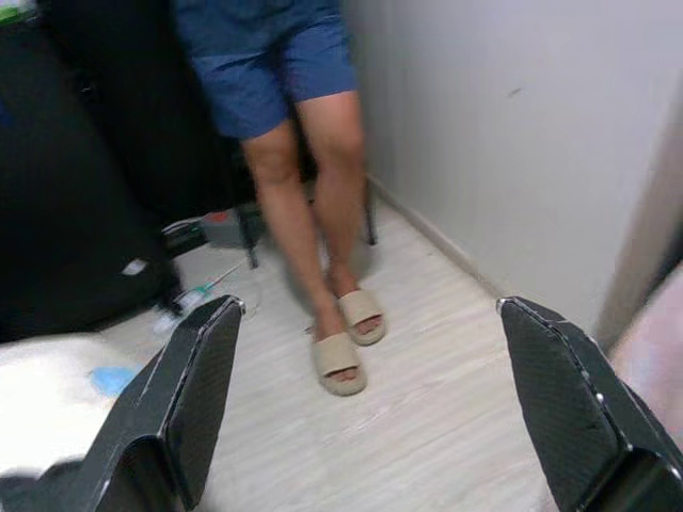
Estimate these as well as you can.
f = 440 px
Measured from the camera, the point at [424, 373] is 102.2 centimetres away.
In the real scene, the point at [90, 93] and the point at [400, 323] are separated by 89.3 centimetres, point to point.
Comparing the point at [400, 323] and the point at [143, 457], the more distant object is the point at [400, 323].
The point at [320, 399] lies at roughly 99.5 centimetres from the camera.
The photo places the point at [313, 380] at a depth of 103.3 centimetres.
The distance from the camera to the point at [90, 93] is 91.5 centimetres.
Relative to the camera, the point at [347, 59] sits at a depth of 85.8 centimetres.
